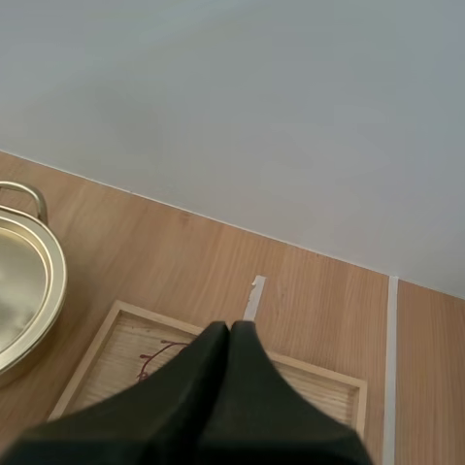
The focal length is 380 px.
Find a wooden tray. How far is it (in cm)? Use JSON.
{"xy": [137, 339], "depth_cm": 36.3}
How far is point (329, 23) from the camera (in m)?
0.269
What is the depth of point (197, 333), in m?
0.365
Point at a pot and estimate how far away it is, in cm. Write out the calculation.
Position in the image: (14, 266)
Endpoints: (14, 182), (14, 378)
Apparent span = 378 - 182 = 196 px
Physical span ~ 17.1 cm
Distance = focal length * physical span / apparent span = 380 * 17.1 / 196 = 33.2 cm
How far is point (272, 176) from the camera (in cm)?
39.9
